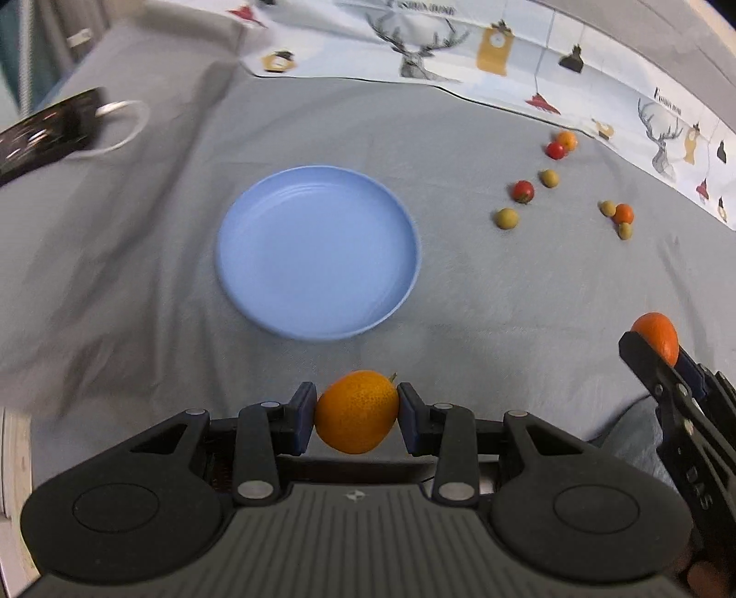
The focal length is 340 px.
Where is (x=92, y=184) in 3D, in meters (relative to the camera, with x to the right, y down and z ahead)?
(-0.208, -0.096, 0.194)

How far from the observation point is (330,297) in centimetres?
31.6

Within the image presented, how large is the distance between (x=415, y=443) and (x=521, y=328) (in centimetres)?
27.9

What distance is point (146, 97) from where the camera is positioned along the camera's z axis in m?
0.233

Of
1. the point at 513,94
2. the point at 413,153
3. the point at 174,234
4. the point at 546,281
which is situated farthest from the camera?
the point at 513,94

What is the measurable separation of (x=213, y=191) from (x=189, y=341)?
6.82 inches

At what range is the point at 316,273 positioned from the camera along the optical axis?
32.3 centimetres

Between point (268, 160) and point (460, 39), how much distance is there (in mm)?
429

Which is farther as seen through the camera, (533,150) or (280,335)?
(533,150)

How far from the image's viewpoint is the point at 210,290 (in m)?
0.299

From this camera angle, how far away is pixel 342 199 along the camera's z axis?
13.86 inches

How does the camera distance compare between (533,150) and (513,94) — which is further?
(513,94)

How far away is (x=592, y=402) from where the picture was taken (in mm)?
309

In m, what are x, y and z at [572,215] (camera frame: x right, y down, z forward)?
(0.302, -0.129, 0.403)

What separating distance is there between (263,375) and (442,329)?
0.172 metres

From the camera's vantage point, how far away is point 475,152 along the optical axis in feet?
1.374

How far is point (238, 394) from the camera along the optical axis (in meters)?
0.278

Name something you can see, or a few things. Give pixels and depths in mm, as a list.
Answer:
- blue plate [258, 221]: 330 mm
- yellow-orange kumquat [357, 412]: 125 mm
- deer-print fabric [506, 60]: 472 mm
